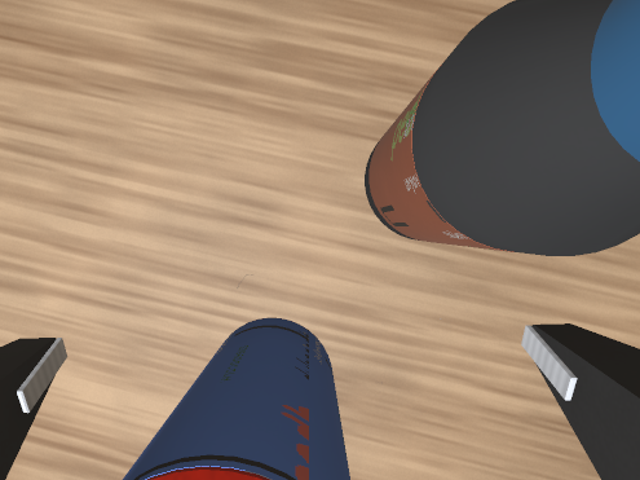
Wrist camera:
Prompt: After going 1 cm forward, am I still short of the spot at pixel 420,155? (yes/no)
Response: Yes

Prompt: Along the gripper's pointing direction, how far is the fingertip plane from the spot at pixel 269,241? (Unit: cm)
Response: 11.0

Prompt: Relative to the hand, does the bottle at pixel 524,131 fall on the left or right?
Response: right

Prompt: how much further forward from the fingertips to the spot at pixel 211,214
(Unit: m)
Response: 0.116

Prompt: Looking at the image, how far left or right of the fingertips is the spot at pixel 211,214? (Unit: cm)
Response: 3.4 left

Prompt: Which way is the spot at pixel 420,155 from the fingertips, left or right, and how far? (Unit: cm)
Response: 2.9 right

